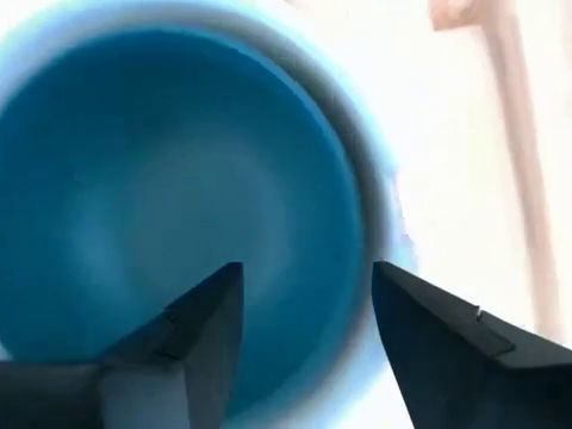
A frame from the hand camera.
What's the depth to pixel (429, 288)?
(1) 8.7 cm
(2) 14.9 cm
1
Pixel (393, 171) is how far from the camera?
(1) 36.7 cm
(2) 21.4 cm
2
Pixel (422, 367) vs pixel (138, 285): is the first one nearer the camera?
(1) No
(2) Yes
2
What's the depth of pixel (497, 68) in this frame?
(1) 20.8 cm
(2) 4.2 cm
(3) 12.2 cm
(4) 7.2 cm
1
Not the pixel distance, the real one: how far is pixel (497, 68) from pixel (429, 288)?
(1) 79.2 cm
(2) 8.1 cm
(3) 37.0 cm
(4) 17.3 cm
4
Give me the depth of pixel (462, 185).
(1) 11.8 cm
(2) 6.6 cm
(3) 3.7 cm
(4) 21.1 cm
4
